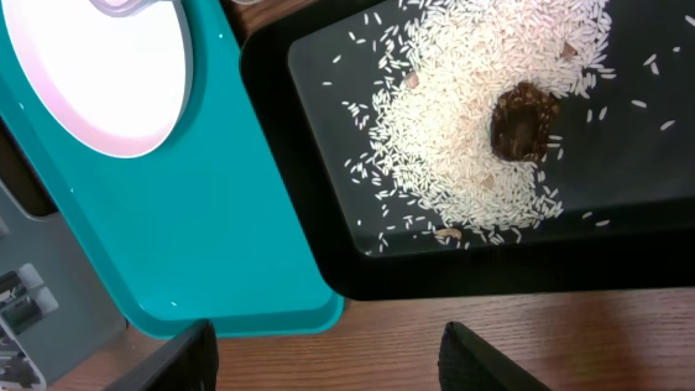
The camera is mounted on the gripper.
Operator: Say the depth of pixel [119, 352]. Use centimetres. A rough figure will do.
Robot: 53cm
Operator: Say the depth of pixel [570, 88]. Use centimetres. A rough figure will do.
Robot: 22cm
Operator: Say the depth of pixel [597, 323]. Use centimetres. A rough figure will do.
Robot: 27cm
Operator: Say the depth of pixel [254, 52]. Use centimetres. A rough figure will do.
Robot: 24cm
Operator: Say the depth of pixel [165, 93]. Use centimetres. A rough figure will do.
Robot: 31cm
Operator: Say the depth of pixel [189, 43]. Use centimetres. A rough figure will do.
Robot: 28cm
